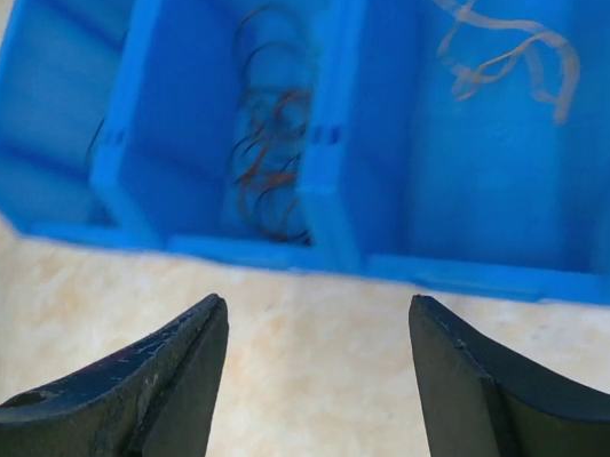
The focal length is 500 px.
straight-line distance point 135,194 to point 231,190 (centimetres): 9.5
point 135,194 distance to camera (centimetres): 33.3
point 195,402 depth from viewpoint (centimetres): 11.3
